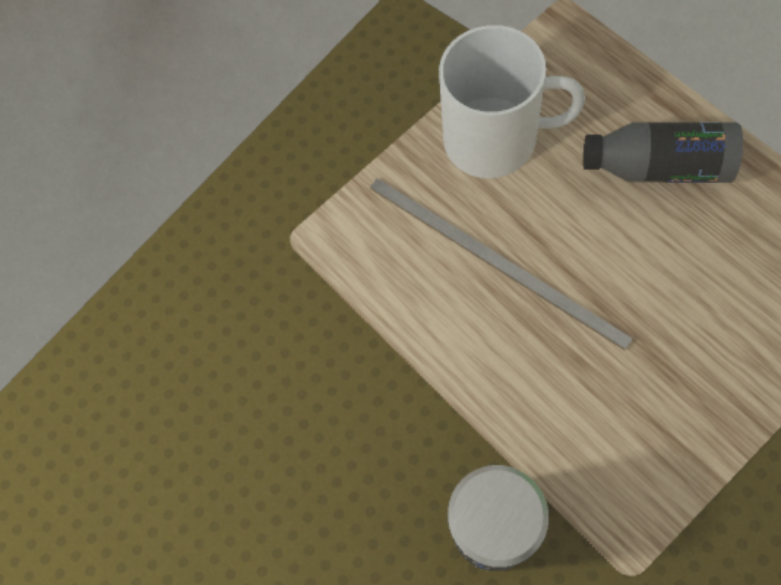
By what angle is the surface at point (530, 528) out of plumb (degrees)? 90
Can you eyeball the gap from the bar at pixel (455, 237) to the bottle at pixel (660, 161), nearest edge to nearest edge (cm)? 10.6
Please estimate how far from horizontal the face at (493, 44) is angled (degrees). 90
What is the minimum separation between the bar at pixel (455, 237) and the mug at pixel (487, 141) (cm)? 5.3
